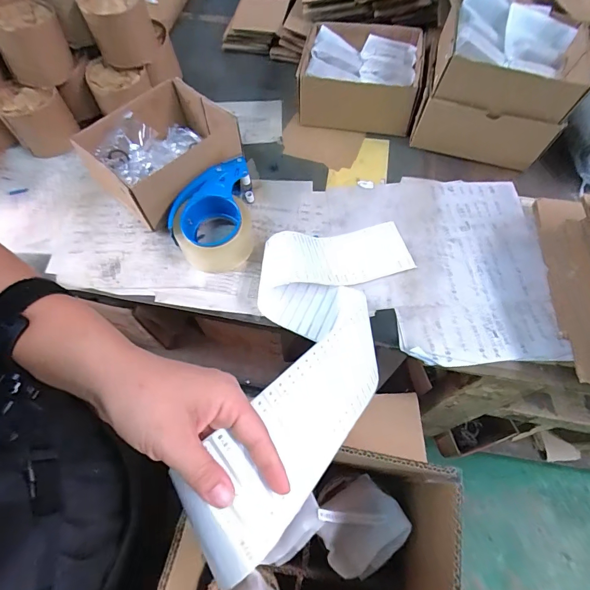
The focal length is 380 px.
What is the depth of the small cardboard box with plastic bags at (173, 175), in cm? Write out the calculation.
Opposite edges: (106, 191), (211, 100)
Physical size ≈ 20.5 cm
Size in pixels = √((211 - 106)² + (191 - 100)²) = 139 px
Depth = focal length · physical size / size in pixels = 380 · 20.5 / 139 = 56.0 cm
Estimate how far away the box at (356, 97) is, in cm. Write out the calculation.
Opposite edges: (296, 76), (422, 76)
Physical size ≈ 21.3 cm
Size in pixels = 422 - 296 = 126 px
Depth = focal length · physical size / size in pixels = 380 · 21.3 / 126 = 64.2 cm
